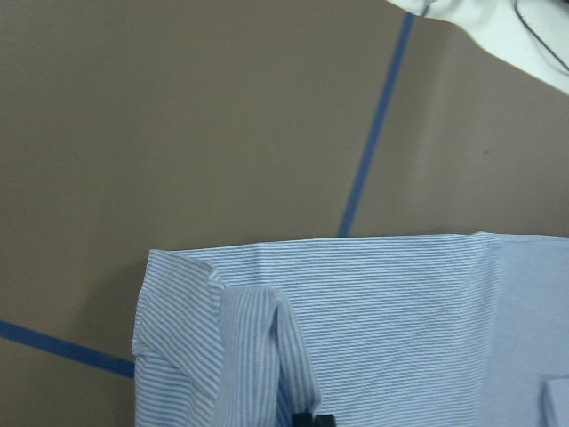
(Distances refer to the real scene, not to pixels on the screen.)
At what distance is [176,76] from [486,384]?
0.38 meters

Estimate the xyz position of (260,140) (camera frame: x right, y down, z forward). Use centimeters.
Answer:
(-2.1, -6.5, 35.7)

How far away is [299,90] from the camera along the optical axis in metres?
0.38

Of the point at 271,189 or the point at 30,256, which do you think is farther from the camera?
the point at 271,189

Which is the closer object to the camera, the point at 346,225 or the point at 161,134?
the point at 161,134

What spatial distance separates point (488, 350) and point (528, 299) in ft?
0.23

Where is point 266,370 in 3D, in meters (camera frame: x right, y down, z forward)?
(-0.007, 0.061, 0.163)

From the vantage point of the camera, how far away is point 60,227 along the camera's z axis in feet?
0.98

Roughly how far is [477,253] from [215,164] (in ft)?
0.83

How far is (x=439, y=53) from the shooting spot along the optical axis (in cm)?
43.6

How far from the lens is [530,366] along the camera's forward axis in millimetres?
374

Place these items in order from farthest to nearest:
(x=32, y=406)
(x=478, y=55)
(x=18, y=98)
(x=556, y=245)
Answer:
(x=478, y=55) > (x=556, y=245) > (x=18, y=98) > (x=32, y=406)

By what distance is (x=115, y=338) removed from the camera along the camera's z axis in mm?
290

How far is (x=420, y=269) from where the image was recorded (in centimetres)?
36.2

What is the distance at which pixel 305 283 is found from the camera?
332 millimetres

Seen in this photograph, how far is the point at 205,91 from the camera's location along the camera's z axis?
1.158 ft

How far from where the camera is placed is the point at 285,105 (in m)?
0.37

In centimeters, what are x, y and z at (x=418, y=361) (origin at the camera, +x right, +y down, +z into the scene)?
(11.1, 12.1, 34.4)

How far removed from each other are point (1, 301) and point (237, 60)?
26.2 cm

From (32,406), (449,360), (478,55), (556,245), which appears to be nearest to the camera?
(32,406)

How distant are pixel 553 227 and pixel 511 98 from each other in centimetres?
14.6

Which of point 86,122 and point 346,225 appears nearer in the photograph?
point 86,122

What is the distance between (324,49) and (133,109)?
7.35 inches
